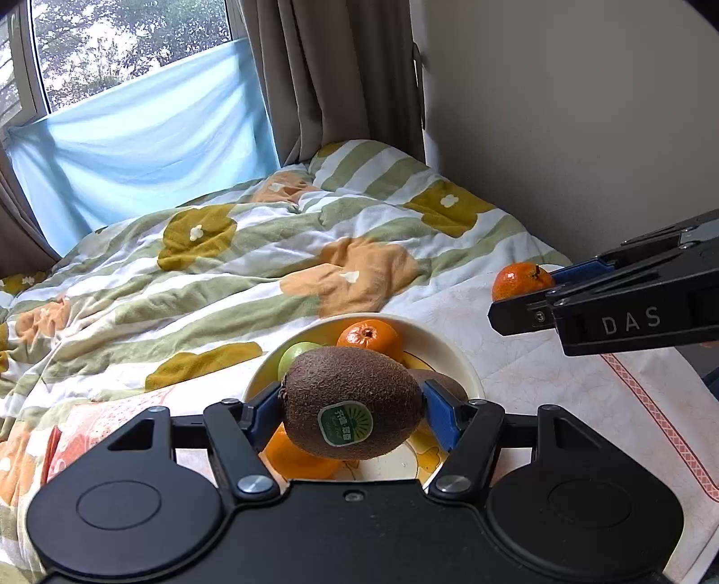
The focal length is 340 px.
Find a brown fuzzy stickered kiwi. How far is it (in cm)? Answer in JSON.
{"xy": [353, 407], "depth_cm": 11.9}
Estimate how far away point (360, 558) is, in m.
0.043
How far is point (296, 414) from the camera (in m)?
0.123
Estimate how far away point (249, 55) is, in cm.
97.3
